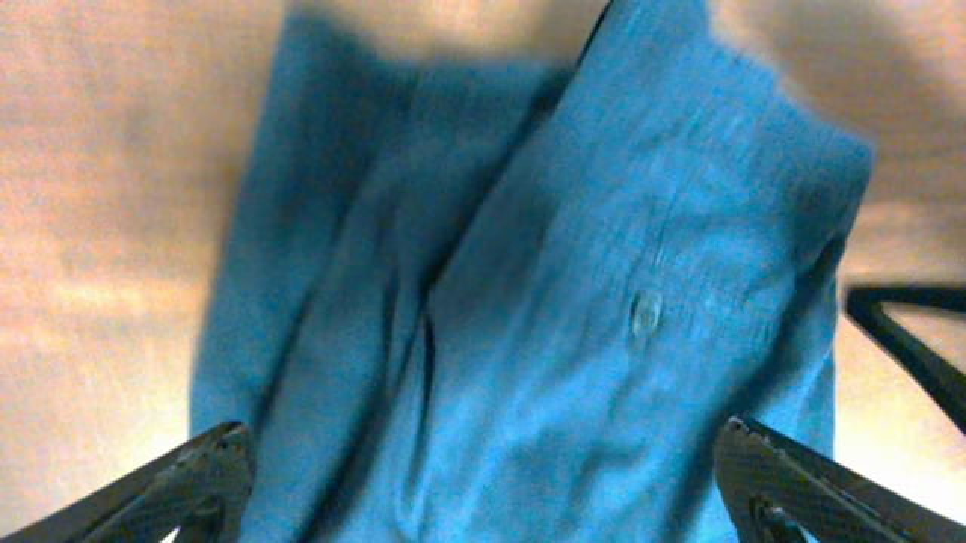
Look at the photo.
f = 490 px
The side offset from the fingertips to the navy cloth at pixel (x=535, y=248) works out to 22 millimetres right.
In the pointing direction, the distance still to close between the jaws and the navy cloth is 134 millimetres.
